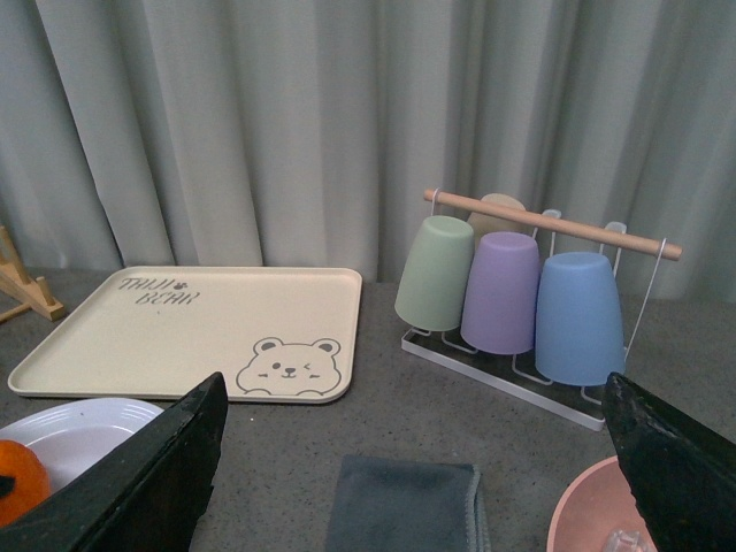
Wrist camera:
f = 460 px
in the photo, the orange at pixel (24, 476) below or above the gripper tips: below
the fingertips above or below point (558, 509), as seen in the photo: above
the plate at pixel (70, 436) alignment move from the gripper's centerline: 11.0in to the left and 10.2in down
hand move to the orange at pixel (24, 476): 10.3in to the left, 8.8in down and 5.6in forward
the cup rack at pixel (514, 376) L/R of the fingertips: right
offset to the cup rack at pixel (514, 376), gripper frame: 5.8in to the right, 10.4in down and 11.7in forward
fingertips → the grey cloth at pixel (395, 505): 12.0in
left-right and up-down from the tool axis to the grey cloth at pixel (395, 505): 0.5in to the right and 10.5in down
